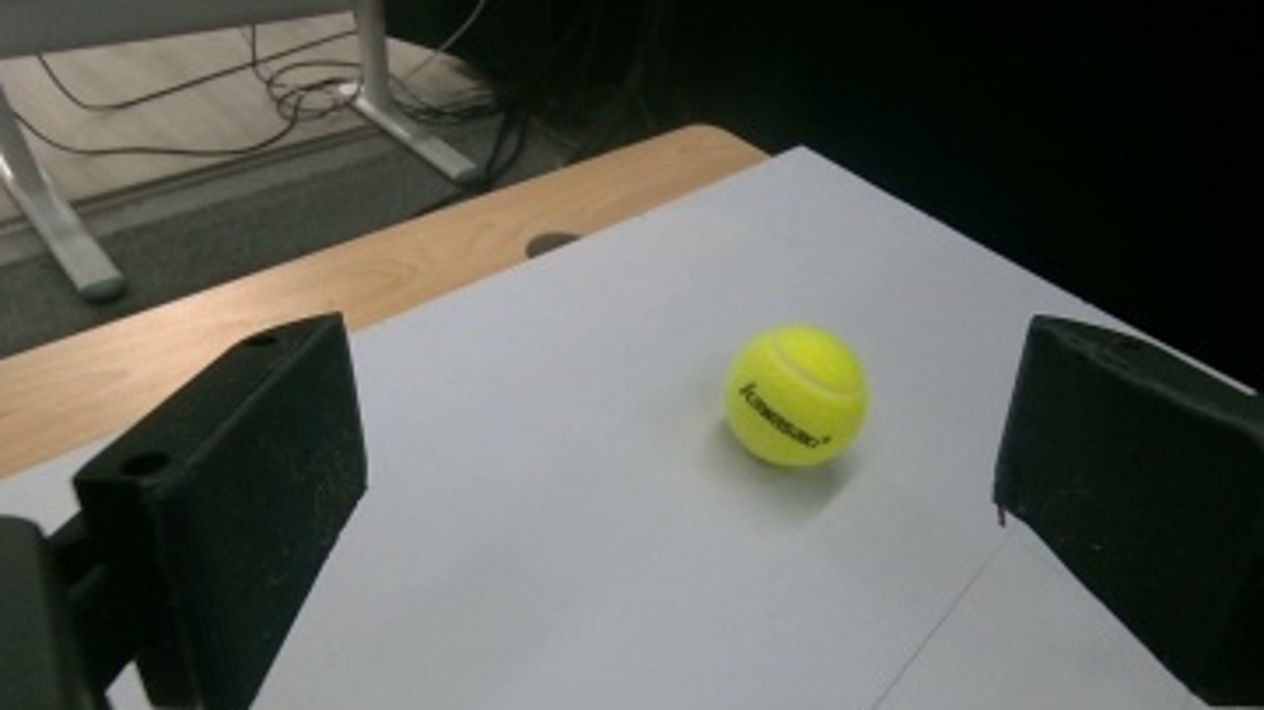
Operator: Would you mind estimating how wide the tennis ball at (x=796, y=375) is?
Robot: The tennis ball at (x=796, y=375): about 62 millimeters.
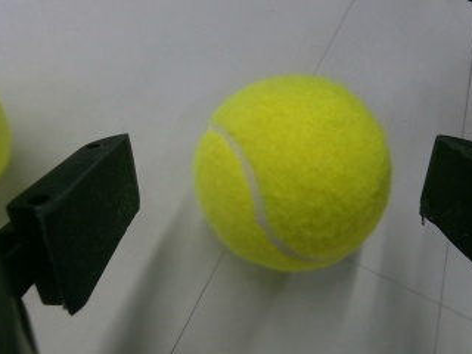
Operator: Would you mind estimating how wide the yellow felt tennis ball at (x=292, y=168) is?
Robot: The yellow felt tennis ball at (x=292, y=168): about 58 millimeters.
